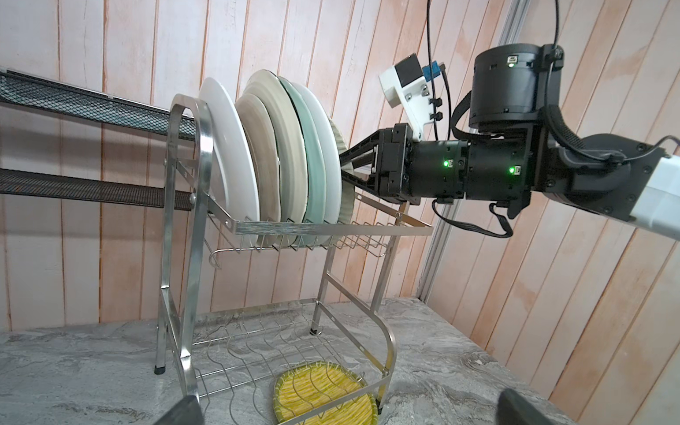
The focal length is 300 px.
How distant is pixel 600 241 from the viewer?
675 mm

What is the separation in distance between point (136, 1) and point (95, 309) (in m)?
0.515

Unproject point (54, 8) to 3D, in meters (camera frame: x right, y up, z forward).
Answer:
(-0.412, 0.274, 0.467)

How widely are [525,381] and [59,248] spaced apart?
1.081 metres

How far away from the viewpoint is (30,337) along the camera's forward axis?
49.5 cm

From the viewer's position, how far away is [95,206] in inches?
21.50

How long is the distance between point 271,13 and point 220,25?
103mm

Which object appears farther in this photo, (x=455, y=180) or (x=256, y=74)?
(x=256, y=74)

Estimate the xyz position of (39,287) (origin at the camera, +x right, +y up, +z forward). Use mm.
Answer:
(-527, -124, 527)

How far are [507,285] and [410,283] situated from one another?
1.008 ft

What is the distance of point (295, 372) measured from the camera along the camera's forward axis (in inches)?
20.67

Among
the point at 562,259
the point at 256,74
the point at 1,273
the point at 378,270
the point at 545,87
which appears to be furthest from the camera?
the point at 378,270

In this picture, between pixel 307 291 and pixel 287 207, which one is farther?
pixel 307 291

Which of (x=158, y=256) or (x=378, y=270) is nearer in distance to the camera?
(x=158, y=256)

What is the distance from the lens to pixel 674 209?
0.232m

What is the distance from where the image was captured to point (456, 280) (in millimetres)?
962

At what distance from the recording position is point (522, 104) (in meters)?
0.260

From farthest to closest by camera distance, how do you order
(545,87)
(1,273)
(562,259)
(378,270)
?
1. (378,270)
2. (562,259)
3. (1,273)
4. (545,87)

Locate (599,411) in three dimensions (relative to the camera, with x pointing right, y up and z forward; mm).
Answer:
(590, -423, 621)

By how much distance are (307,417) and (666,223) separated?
43.3cm

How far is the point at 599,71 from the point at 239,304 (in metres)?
1.018

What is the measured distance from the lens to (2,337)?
483mm

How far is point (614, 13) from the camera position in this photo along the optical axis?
2.349 ft
